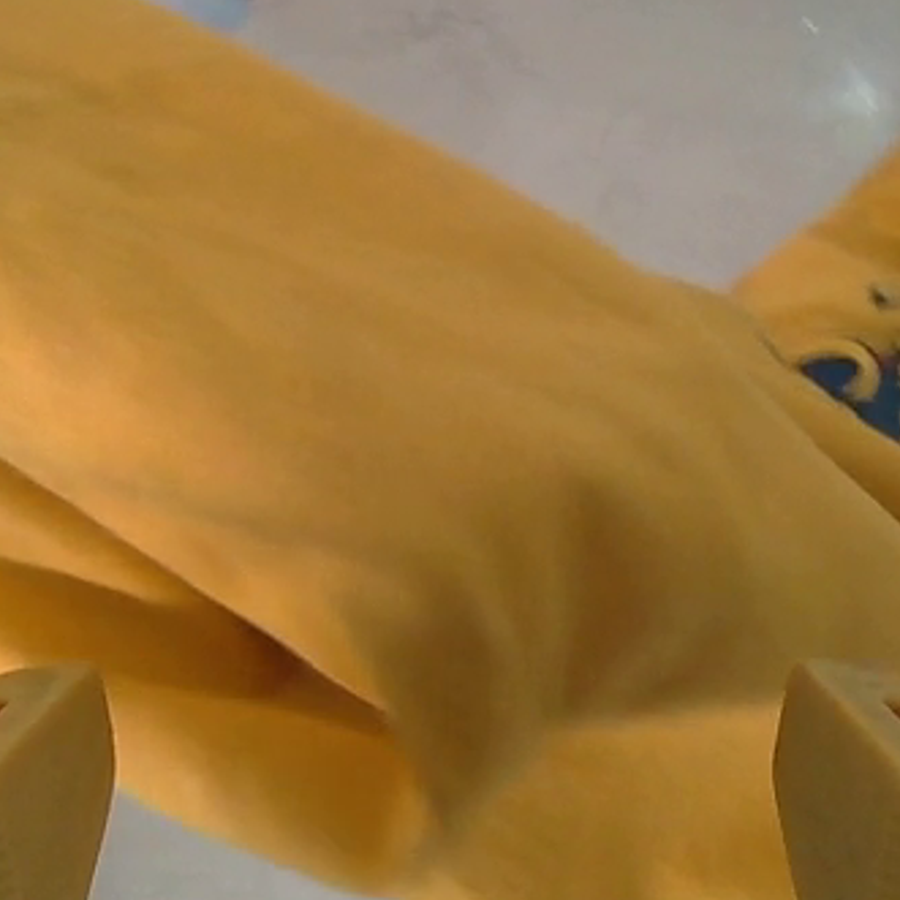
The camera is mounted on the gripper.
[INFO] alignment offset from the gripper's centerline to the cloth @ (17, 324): 4.1 centimeters to the left, 2.7 centimeters up
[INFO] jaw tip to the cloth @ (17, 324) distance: 5.4 centimeters
